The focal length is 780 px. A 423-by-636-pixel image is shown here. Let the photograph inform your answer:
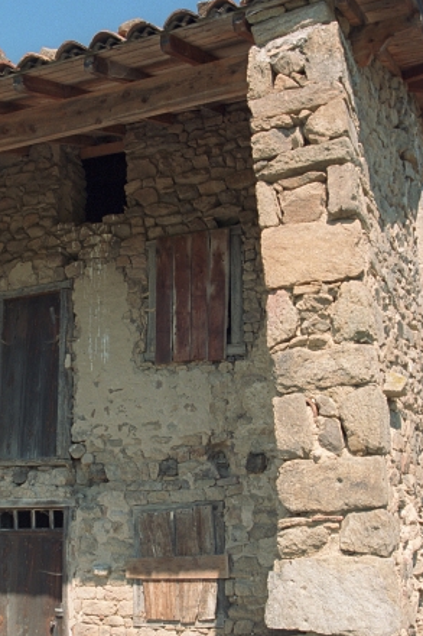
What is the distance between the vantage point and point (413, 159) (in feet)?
20.3

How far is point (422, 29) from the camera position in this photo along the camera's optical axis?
16.7ft

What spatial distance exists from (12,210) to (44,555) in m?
3.57

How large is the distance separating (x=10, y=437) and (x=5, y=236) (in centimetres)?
212

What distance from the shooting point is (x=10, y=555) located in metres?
7.45

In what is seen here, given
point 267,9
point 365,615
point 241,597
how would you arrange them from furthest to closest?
1. point 241,597
2. point 267,9
3. point 365,615

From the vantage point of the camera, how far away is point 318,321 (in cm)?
419

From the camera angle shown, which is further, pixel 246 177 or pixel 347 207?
pixel 246 177

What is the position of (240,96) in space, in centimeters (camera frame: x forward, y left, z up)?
(576, -20, 156)

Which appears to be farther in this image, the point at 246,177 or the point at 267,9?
the point at 246,177

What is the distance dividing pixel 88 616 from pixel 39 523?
1.07 metres

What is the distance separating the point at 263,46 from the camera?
4811 millimetres

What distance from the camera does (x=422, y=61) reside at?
5812 mm

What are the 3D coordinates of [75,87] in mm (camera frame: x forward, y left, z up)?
(5856, 987, 1655)

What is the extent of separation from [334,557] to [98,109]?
3915 mm

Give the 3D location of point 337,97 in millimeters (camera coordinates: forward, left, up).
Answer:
(4433, -680, 1184)

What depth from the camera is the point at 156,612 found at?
6.66m

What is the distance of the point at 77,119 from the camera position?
246 inches

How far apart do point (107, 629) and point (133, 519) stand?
101cm

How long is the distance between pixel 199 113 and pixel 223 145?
1.36ft

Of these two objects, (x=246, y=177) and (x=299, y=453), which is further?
(x=246, y=177)

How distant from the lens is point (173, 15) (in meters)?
5.03

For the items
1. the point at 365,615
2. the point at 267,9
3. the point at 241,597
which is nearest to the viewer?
the point at 365,615
